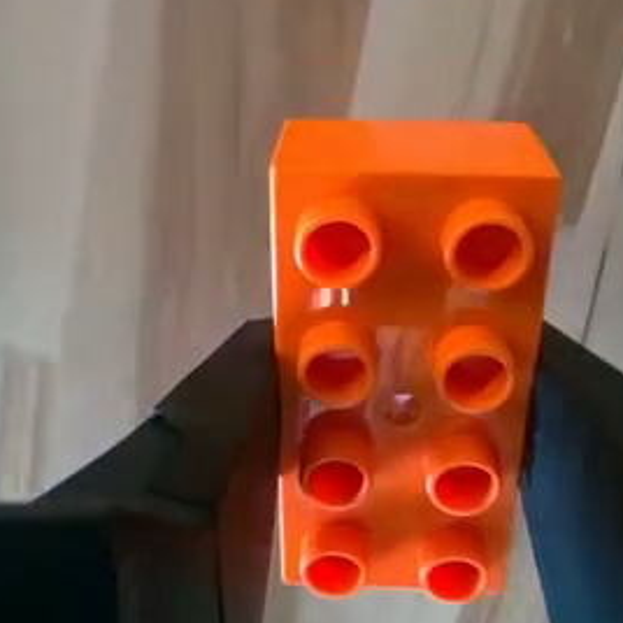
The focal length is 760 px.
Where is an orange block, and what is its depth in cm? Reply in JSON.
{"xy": [405, 384], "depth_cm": 8.9}
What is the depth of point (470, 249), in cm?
8.2
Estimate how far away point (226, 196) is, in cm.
13.6
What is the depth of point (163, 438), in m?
0.070
